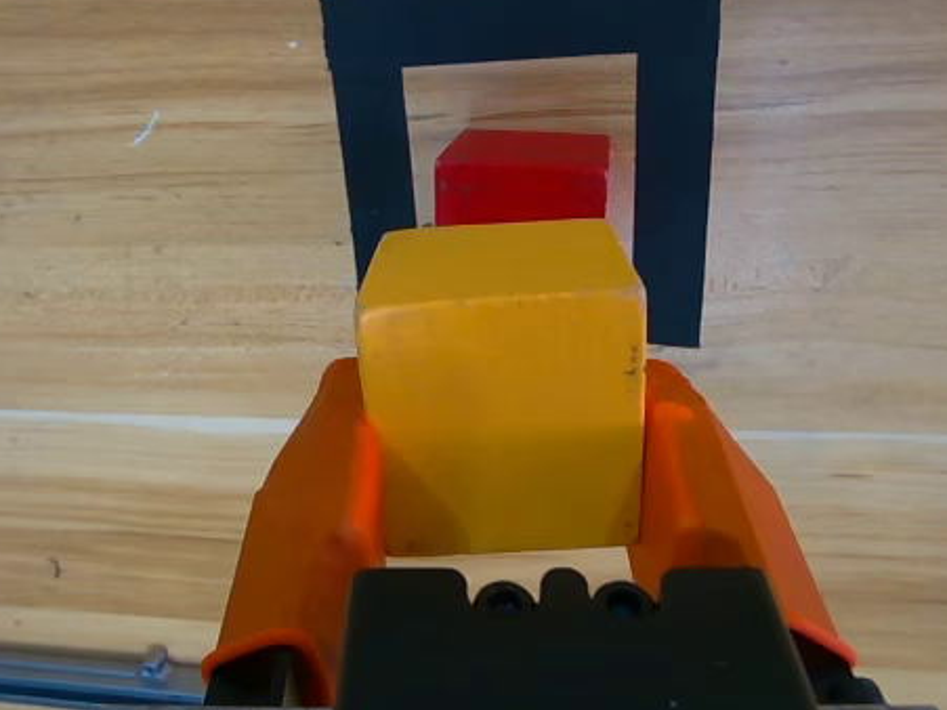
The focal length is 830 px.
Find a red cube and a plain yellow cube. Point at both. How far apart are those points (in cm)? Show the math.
Red cube: at (496, 177), depth ≈ 18.7 cm
Plain yellow cube: at (500, 330), depth ≈ 11.4 cm
Gap across the image ≈ 3.6 cm
Depth gap = 18.7 - 11.4 = 7.3 cm
Total distance = √(gap across the image² + depth gap²) = √(3.6² + 7.3²) = 8.1 cm
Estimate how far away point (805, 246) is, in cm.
22.4
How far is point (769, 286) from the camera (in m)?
0.230
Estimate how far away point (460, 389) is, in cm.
11.8
